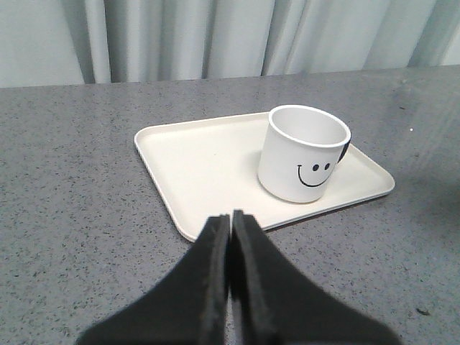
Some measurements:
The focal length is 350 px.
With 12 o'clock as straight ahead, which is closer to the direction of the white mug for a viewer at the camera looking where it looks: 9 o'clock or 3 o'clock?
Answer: 3 o'clock
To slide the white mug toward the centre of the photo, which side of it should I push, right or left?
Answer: Right
